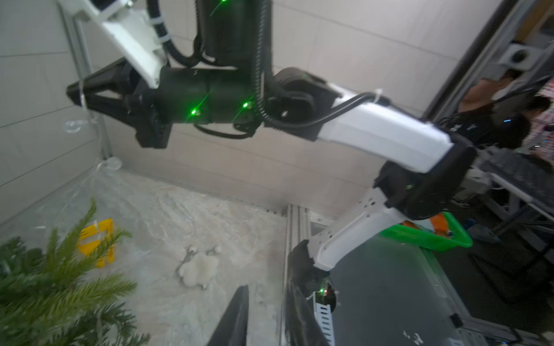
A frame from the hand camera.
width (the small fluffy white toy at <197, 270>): 72 millimetres
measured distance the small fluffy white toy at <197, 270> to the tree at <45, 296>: 327 millimetres
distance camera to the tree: 173 millimetres
